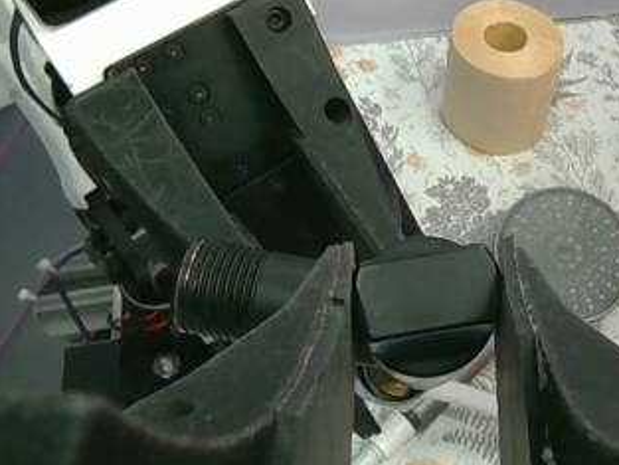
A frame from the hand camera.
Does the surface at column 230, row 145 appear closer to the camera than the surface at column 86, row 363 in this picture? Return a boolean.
True
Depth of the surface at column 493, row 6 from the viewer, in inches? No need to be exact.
27in.
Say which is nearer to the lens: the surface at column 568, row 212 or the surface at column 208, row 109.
The surface at column 208, row 109.
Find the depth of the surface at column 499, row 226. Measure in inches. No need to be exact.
27in.
